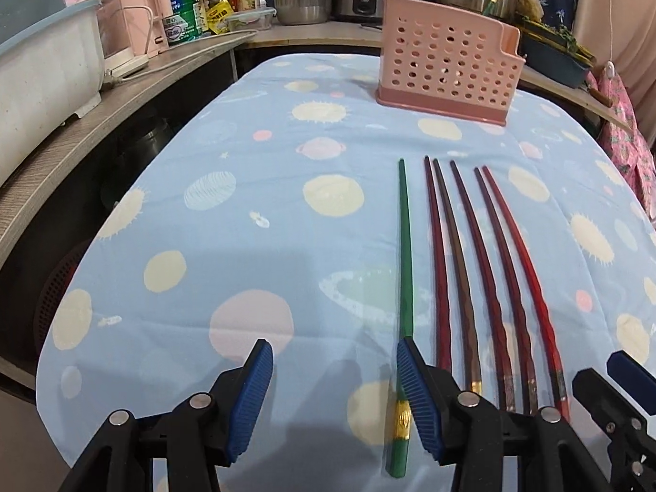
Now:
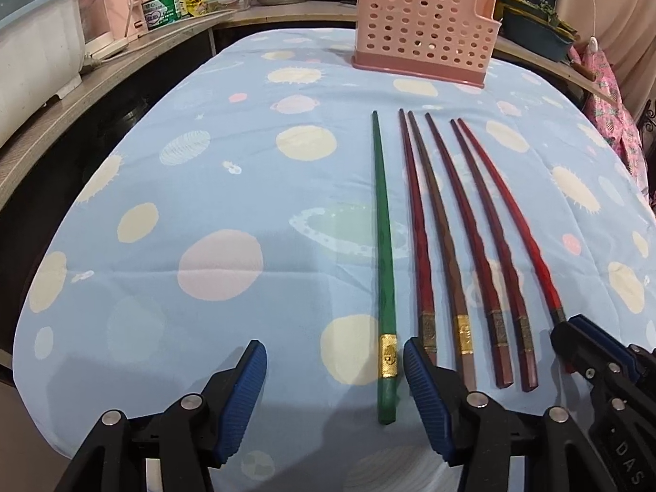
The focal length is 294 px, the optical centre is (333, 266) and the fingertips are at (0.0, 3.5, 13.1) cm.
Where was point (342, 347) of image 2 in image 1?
[366, 413]
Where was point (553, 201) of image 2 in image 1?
[569, 256]
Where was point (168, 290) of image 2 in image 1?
[199, 348]
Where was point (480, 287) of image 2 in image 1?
[494, 352]
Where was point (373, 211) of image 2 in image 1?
[397, 275]
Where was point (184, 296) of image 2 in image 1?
[216, 356]
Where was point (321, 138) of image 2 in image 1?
[349, 190]
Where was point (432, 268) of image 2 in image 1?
[452, 335]
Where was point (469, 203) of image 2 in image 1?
[489, 263]
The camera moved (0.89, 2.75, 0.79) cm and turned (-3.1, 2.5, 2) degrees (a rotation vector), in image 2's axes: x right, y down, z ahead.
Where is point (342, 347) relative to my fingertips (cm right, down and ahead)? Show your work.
In image 1: (366, 413)
Lens distortion: too large to triangulate
Depth ≈ 12.8 cm
Right of the camera ≈ 0.4 cm
Down from the camera ≈ 3.7 cm
Offset = (right, down, depth) − fingertips = (0.4, 3.7, 12.8) − (0.0, 3.5, 13.1) = (0.4, 0.2, -0.3) cm
Would closing now pinch that exact spot? yes
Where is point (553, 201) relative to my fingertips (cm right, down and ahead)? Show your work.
In image 1: (569, 256)
Lens distortion: too large to triangulate
Depth ≈ 19.0 cm
Right of the camera ≈ 18.4 cm
Down from the camera ≈ -5.4 cm
Offset = (right, down, depth) − fingertips = (18.4, -5.4, 19.0) − (0.0, 3.5, 13.1) = (18.4, -8.9, 5.9) cm
Would closing now pinch that exact spot? no
